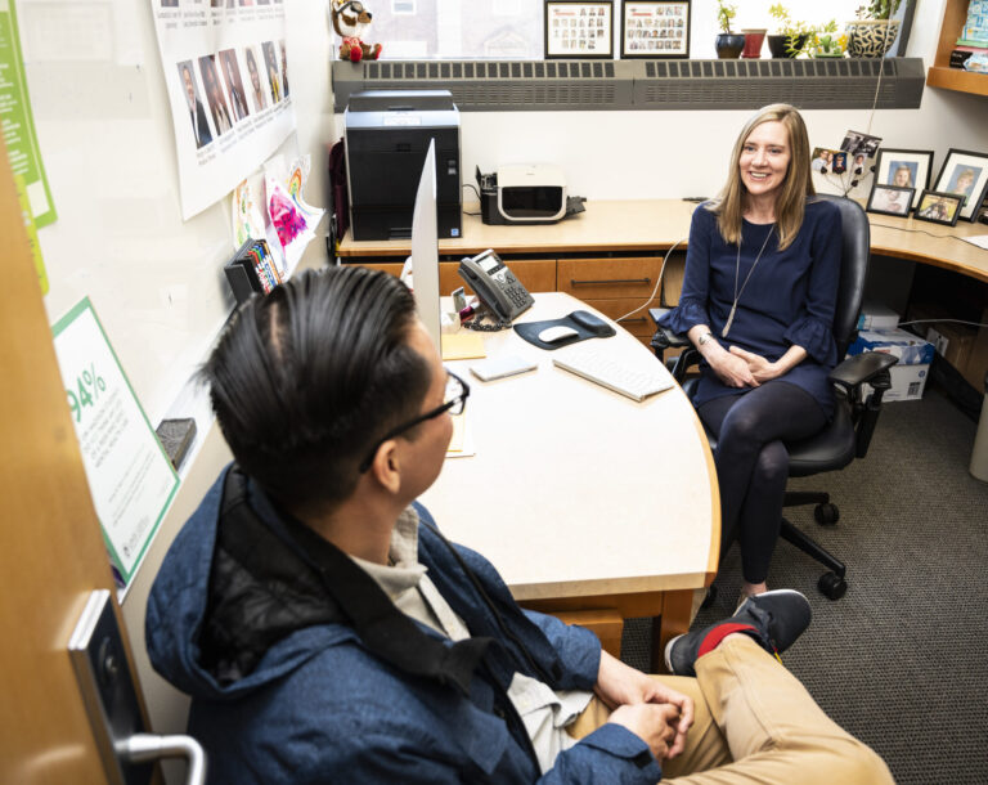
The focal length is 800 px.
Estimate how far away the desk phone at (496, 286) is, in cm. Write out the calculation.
Edges: (464, 258), (514, 320)
Physical span across the line of sight ≈ 22.0 cm
Span in pixels = √((514 − 464)² + (320 − 258)²) = 80 px
Depth = focal length × physical span ÷ span in pixels = 800 × 22.0 ÷ 80 = 220.0 cm
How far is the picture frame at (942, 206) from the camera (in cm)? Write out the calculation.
Edges: (918, 203), (960, 212)
Physical span across the line of sight ≈ 17.5 cm
Span in pixels = √((960 − 918)² + (212 − 203)²) = 43 px
Depth = focal length × physical span ÷ span in pixels = 800 × 17.5 ÷ 43 = 325.6 cm
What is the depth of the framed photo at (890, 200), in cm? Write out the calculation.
Edges: (868, 197), (913, 203)
Physical span across the line of sight ≈ 18.9 cm
Span in pixels = √((913 − 868)² + (203 − 197)²) = 45 px
Depth = focal length × physical span ÷ span in pixels = 800 × 18.9 ÷ 45 = 336.0 cm
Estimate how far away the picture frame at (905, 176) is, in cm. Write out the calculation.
Edges: (912, 149), (912, 206)
Physical span across the line of sight ≈ 24.3 cm
Span in pixels = 206 − 149 = 57 px
Depth = focal length × physical span ÷ span in pixels = 800 × 24.3 ÷ 57 = 341.1 cm
